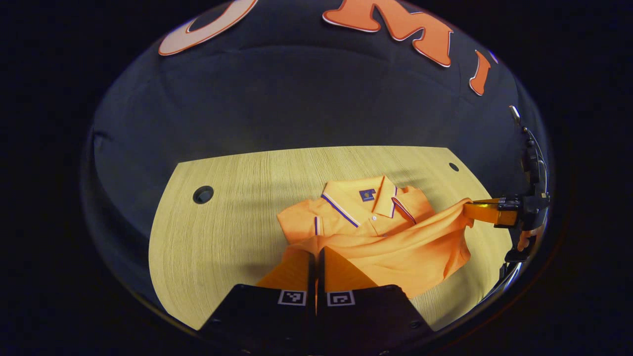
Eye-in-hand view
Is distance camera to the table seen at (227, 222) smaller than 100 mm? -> No
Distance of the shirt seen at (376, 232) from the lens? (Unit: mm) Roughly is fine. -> Maybe 257 mm.
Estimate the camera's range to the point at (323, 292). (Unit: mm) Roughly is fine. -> It's about 70 mm away.
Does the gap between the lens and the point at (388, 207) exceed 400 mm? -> No
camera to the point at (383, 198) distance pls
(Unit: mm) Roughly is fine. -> The point at (383, 198) sits about 311 mm away.
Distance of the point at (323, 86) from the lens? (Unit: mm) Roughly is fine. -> I'd estimate 284 mm.
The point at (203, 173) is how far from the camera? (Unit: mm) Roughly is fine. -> That's 331 mm.
